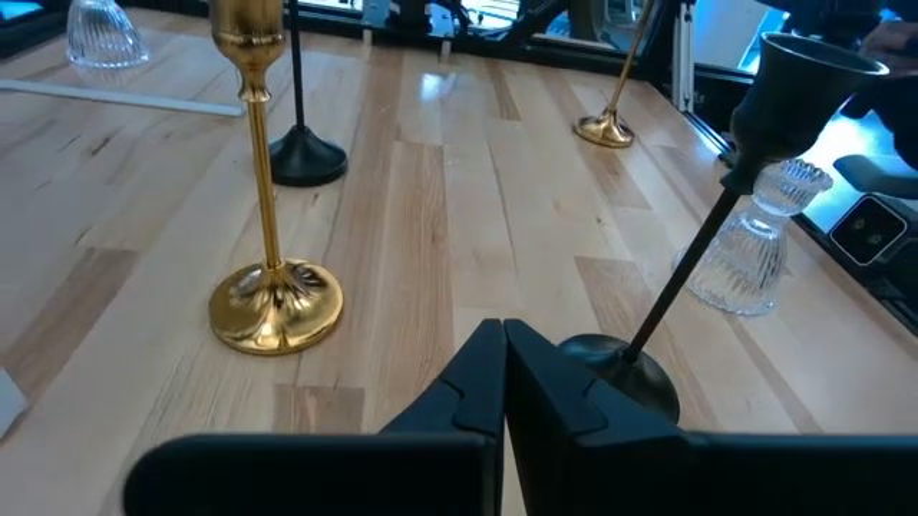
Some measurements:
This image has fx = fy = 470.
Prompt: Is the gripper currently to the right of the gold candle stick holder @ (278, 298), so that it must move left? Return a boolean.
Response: True

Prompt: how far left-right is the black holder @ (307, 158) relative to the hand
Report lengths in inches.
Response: 5.1 left

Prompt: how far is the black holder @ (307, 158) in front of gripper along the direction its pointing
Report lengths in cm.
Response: 26.3

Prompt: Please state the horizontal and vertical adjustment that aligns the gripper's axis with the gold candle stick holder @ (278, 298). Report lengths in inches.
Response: 4.1 left and 1.7 down

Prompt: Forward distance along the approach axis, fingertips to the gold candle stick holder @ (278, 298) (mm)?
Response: 120

